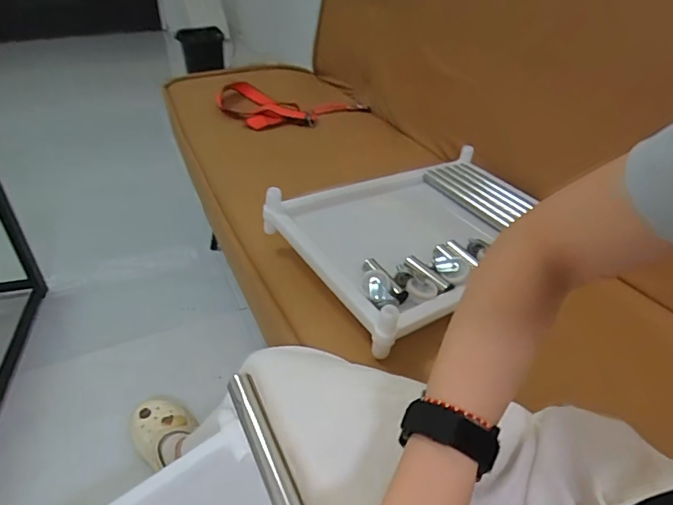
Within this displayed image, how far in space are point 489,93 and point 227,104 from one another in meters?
0.72

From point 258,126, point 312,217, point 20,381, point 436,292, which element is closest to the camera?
point 436,292

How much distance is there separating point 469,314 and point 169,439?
0.66 metres

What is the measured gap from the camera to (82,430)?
0.90 meters

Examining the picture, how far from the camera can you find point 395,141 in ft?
4.23

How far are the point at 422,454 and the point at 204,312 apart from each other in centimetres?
96.6

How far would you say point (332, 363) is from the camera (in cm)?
50.4

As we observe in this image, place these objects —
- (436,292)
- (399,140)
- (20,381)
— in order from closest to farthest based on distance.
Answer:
(436,292), (20,381), (399,140)

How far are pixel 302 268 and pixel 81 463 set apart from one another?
549 millimetres

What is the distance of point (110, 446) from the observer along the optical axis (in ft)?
2.95

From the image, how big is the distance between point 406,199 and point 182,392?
613mm

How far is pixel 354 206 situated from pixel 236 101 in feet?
2.16

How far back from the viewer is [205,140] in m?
1.07

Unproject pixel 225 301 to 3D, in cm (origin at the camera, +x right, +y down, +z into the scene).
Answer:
(-28.6, 12.5, 124.1)

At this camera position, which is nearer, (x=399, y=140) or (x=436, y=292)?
(x=436, y=292)

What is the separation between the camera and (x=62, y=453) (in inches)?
34.07

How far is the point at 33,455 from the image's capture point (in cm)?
84.8

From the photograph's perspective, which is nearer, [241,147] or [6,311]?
[241,147]

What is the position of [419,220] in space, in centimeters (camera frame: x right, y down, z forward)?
(13.9, -5.3, 81.0)

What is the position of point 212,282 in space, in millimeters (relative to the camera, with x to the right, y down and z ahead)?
(-338, 82, 1312)

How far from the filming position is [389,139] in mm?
1281

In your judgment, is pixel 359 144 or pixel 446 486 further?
pixel 359 144

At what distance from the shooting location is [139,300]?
120.5 cm
